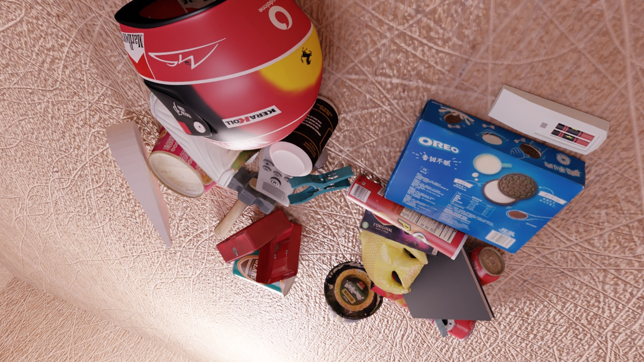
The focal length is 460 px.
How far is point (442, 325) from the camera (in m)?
0.99
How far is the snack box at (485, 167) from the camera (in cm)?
71.0
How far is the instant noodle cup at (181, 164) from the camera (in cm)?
99.4
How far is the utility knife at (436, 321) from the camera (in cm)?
97.2
